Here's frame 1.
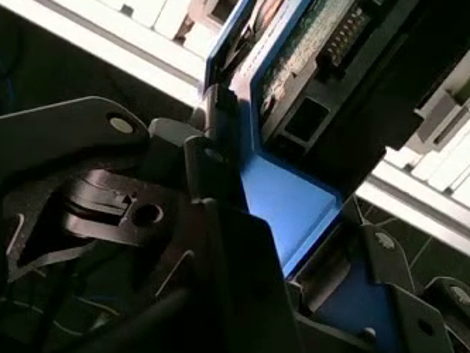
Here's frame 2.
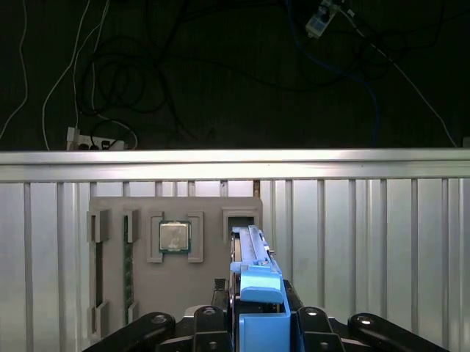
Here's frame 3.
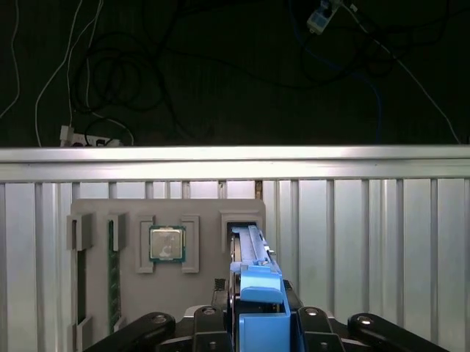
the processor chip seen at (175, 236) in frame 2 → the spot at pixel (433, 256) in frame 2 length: 33 centimetres
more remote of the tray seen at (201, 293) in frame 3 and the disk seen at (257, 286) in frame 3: the tray
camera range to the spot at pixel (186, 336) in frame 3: 10 centimetres
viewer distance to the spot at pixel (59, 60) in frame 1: 126 centimetres
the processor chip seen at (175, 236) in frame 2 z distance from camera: 33 centimetres
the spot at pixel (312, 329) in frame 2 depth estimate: 10 centimetres
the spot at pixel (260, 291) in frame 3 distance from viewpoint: 12 centimetres
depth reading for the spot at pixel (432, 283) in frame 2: 37 centimetres
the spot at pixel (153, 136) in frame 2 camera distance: 119 centimetres
